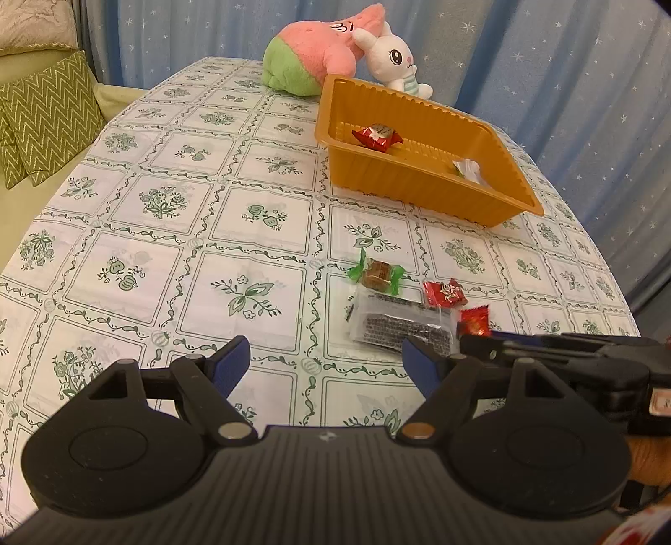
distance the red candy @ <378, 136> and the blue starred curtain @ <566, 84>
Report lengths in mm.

764 millimeters

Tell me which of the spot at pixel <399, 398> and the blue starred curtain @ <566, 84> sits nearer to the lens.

the spot at pixel <399, 398>

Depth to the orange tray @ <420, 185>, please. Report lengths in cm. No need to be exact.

30 centimeters

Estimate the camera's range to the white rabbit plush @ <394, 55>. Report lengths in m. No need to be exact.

0.44 meters

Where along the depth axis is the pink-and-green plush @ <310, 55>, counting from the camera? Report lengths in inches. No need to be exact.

16 inches

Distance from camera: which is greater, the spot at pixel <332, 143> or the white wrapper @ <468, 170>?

the white wrapper @ <468, 170>

